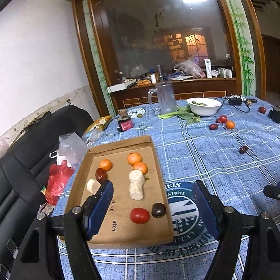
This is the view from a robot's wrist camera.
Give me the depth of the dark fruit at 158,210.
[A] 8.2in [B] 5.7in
A
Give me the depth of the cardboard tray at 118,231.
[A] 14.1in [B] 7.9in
B
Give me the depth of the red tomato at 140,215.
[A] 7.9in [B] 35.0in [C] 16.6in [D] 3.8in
A
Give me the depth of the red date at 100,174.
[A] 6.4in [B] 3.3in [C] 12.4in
C
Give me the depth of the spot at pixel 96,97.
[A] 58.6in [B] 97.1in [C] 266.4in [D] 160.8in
A
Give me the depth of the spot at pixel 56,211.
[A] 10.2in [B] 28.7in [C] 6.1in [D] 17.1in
A
